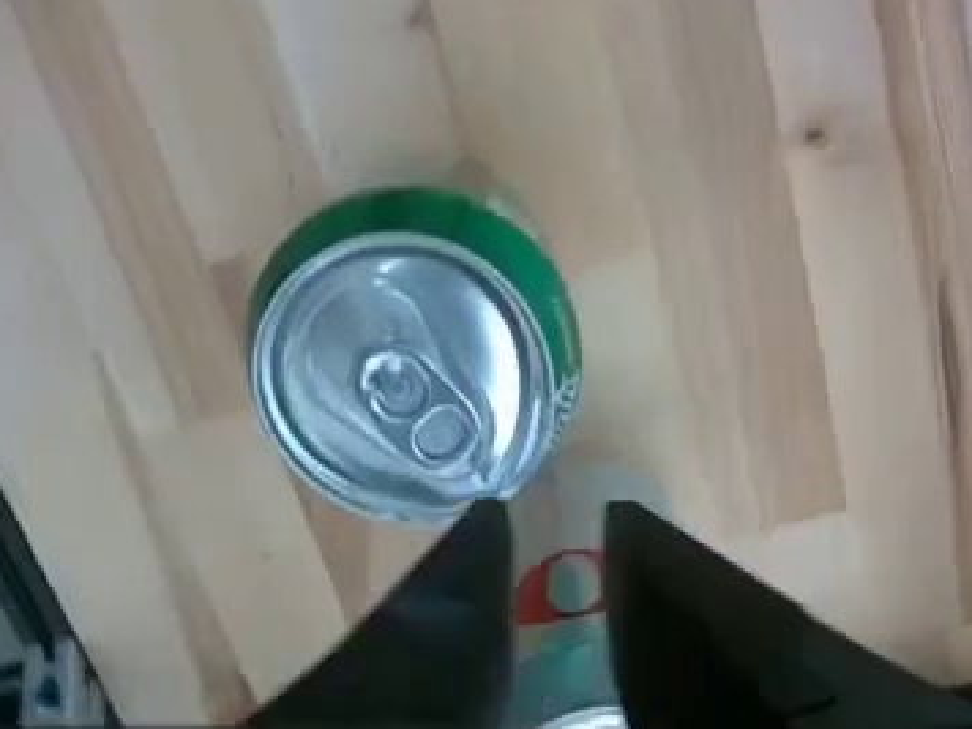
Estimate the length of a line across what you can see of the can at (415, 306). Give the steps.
True size ~ 6.1 cm
Edge pixels: (415, 187), (415, 522)
Apparent size = 522 - 187 = 335 px
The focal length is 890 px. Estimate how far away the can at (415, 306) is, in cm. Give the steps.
Depth = focal length * true size / apparent size = 890 * 6.1 / 335 = 16.2 cm
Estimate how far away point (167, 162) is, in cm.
26.5
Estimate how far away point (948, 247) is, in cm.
26.7
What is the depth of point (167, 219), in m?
0.271
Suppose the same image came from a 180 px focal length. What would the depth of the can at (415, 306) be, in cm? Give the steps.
Depth = focal length * true size / apparent size = 180 * 6.1 / 335 = 3.3 cm
